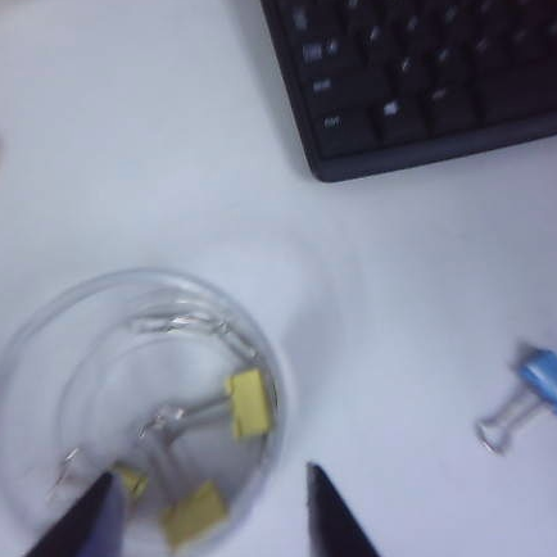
Input: How far must I translate sideways so my jaws align with the blue clip at x=537, y=393? Tell me briefly.
Output: 0.12 meters to the right, approximately.
Input: Is the clips at x=252, y=403 at a distance of less than 0.09 meters from the tips of the gripper fingers? Reply YES or NO.
Output: NO
Input: Would a 0.058 meters advance of the TCP along its approach vector fall short of the blue clip at x=537, y=393? Reply YES or NO.
Output: YES
